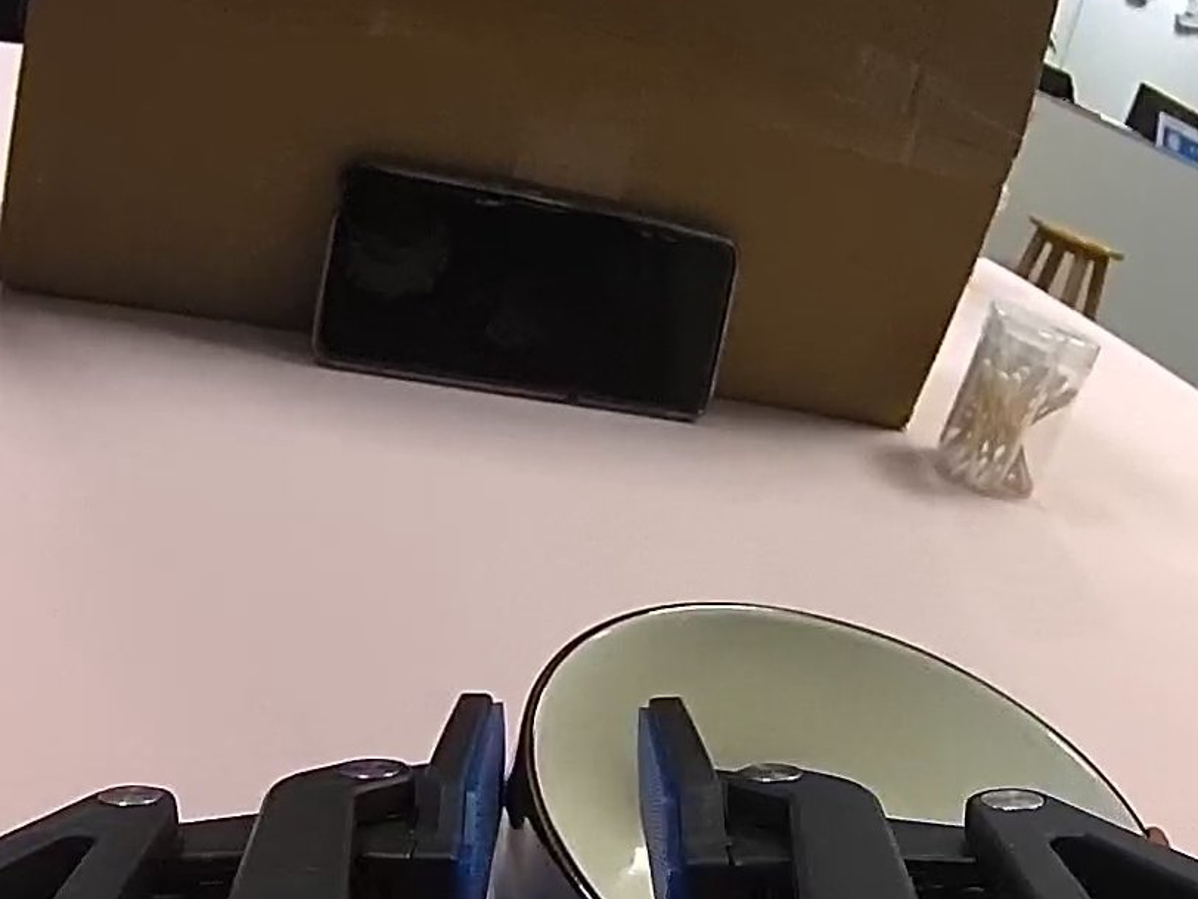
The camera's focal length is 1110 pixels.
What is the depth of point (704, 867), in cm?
9.6
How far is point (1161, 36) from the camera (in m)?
4.477
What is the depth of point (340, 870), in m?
0.083
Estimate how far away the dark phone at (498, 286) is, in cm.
45.8
